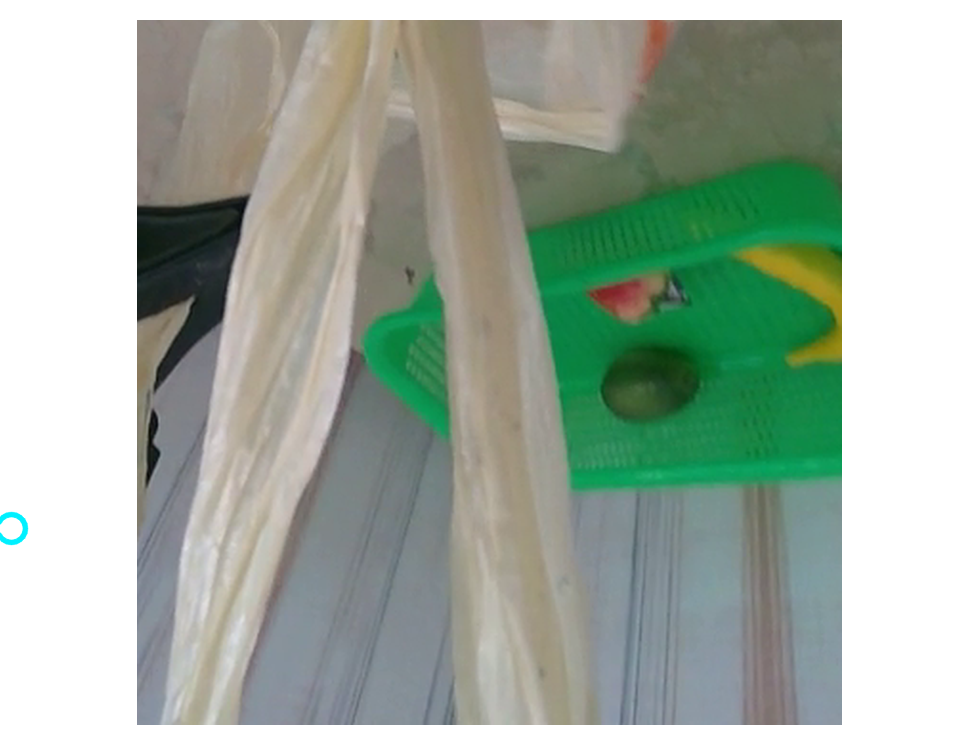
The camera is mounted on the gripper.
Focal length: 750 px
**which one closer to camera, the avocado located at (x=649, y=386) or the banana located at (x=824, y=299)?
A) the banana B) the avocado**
A

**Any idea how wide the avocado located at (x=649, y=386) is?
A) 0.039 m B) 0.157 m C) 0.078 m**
C

